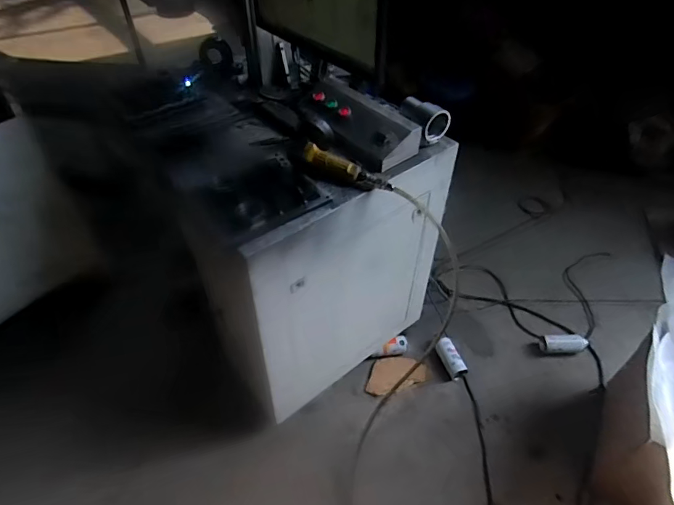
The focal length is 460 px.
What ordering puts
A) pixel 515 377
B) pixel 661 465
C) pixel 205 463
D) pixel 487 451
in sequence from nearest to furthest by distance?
pixel 661 465
pixel 205 463
pixel 487 451
pixel 515 377

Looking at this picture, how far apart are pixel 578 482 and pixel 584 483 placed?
17mm

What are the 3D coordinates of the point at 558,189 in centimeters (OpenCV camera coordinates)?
(104.1, -29.7, 215.2)

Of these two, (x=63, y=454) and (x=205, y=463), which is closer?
(x=205, y=463)

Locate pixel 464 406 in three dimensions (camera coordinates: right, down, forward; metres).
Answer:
(0.400, 0.484, 1.432)

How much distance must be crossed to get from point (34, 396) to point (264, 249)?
1.40m

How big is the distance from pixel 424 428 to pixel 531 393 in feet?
1.24

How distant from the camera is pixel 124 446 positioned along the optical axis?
1.87 metres

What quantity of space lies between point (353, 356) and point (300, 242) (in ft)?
1.78

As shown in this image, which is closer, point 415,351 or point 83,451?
point 415,351

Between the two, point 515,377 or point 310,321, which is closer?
point 310,321

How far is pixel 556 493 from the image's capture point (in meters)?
1.24

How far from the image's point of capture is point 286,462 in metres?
1.20

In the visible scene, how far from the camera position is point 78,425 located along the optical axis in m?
1.77

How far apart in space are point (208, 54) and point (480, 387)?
1314 mm

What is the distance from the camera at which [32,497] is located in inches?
62.04

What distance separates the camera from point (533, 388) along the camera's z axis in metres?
1.49

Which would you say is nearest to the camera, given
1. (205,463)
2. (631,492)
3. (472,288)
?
(631,492)

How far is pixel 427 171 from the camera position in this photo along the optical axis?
3.531ft

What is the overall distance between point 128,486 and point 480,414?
101.7 cm

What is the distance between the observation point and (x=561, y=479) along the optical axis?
1.28 metres

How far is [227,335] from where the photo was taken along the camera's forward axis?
4.140 ft

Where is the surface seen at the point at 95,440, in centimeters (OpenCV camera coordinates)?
(-95.1, 73.8, 179.3)
